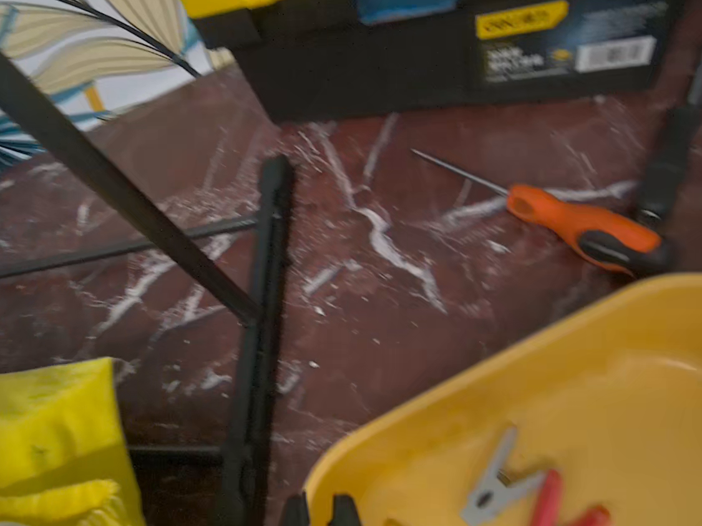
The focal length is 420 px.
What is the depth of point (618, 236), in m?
0.245
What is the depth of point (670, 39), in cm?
27.4
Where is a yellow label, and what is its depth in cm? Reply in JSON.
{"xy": [536, 17], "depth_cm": 28.1}
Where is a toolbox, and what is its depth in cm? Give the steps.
Position in the image: (370, 12)
Endpoints: (189, 15), (678, 15)
Apparent size = 678 − 189 = 489 px
Real size ≈ 33.8 cm
Distance = focal length × real size ÷ apparent size = 420 × 33.8 ÷ 489 = 29.0 cm
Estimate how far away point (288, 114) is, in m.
0.425
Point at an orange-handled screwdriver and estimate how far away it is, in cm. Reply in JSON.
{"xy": [611, 241], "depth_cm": 24.8}
